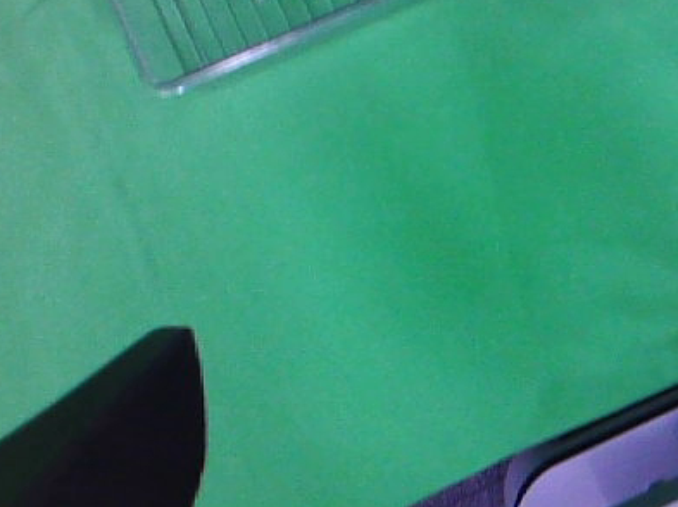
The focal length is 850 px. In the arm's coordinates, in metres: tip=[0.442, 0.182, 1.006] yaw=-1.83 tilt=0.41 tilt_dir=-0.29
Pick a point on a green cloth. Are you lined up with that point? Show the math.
Green cloth: pixel (444, 235)
Where the gripper would land: (430, 257)
Offset right in the image: about 0.006 m
Offset up in the image: about 0.011 m
Image right, in the arm's axes = (cos(yaw), sin(yaw)) = (cos(-1.83), sin(-1.83)) = (-0.256, -0.967)
Image up, in the arm's axes = (-sin(yaw), cos(yaw)) = (0.967, -0.256)
Move = offset right * image right + offset up * image up = 0.006 * (-0.256, -0.967) + 0.011 * (0.967, -0.256) = (0.009, -0.009) m
Goal = tip + move = (0.442, 0.182) + (0.009, -0.009) = (0.451, 0.173) m
Length of the move = sqrt(0.009^2 + (-0.009)^2) = 0.013 m
Lined up (within 0.02 m)? 0.013 < 0.02, so yes
